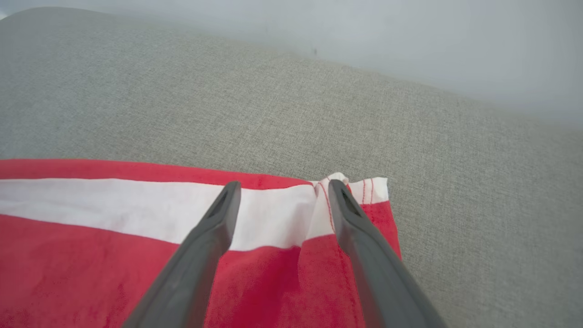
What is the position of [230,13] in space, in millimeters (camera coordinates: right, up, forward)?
(-107, 286, 372)

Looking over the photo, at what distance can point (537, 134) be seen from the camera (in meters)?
0.184

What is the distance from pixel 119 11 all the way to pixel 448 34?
2.021 ft

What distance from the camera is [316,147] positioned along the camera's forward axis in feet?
0.580

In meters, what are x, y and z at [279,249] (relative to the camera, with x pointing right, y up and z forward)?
(-0.008, -0.040, 0.129)

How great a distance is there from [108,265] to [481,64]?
45.4 cm

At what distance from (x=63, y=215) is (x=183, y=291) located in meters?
0.158

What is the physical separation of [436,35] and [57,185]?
43.5 cm

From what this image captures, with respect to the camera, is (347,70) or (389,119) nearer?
(389,119)

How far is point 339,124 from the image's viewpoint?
0.618 ft

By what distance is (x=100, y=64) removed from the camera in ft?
0.769

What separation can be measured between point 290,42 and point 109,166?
1.107ft

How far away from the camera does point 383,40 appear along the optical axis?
319 millimetres

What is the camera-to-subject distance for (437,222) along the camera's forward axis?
0.478 ft

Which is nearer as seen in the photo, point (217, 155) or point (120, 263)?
point (120, 263)

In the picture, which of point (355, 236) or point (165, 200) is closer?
point (355, 236)

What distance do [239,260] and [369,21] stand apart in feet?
1.151

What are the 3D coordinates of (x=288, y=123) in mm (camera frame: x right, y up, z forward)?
(-4, 49, 190)

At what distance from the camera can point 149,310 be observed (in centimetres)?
5.2

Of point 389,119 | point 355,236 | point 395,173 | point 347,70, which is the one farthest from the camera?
point 347,70

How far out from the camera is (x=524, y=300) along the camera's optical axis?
12.4 cm

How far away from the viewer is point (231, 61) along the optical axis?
23.5cm

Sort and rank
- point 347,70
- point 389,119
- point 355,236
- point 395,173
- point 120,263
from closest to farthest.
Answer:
point 355,236
point 120,263
point 395,173
point 389,119
point 347,70
